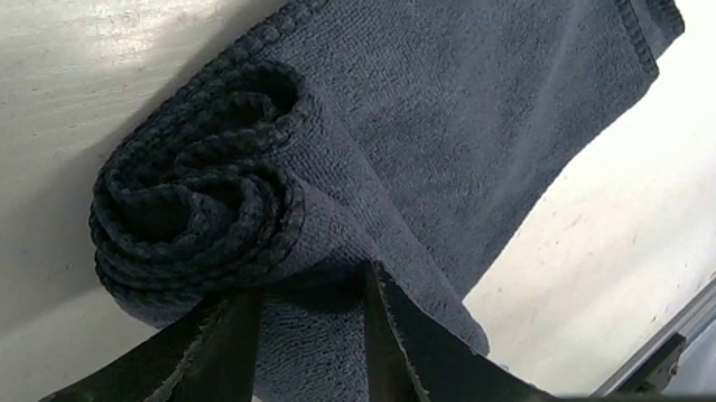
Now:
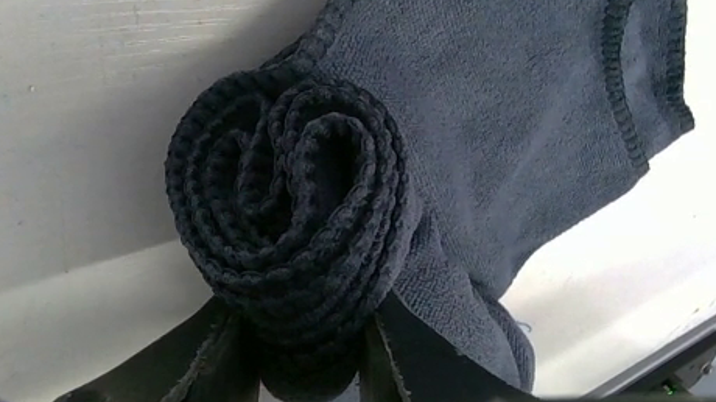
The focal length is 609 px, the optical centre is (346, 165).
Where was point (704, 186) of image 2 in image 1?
[638, 212]
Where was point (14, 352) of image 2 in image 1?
out of view
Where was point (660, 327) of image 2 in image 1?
[624, 341]
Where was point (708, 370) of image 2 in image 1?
[676, 370]
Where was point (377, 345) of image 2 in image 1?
on the gripper
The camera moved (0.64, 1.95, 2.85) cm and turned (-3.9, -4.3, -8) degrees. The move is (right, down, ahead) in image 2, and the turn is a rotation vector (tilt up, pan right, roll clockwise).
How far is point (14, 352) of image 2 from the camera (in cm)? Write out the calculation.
In image 1: out of view, so can't triangulate
Depth by eye ≈ 14.7 cm
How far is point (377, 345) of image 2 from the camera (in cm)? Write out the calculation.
In image 1: it moves with the camera, so can't triangulate
Depth by eye ≈ 9.5 cm
